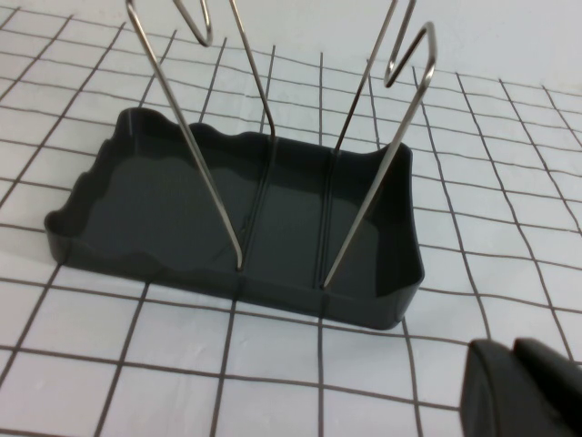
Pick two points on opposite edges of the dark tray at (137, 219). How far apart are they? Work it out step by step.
Physical size ≈ 21.9 cm
Opposite edges: (71, 192), (416, 240)
Size in pixels = sqrt((416 - 71)^2 + (240 - 192)^2) = 348 px
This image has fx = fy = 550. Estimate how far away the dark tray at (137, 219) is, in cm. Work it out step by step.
Depth = focal length * physical size / size in pixels = 550 * 21.9 / 348 = 34.6 cm
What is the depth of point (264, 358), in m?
0.298
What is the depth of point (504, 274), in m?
0.382
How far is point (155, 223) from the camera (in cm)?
35.6
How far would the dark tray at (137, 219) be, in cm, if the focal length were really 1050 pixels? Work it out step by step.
Depth = focal length * physical size / size in pixels = 1050 * 21.9 / 348 = 66.1 cm
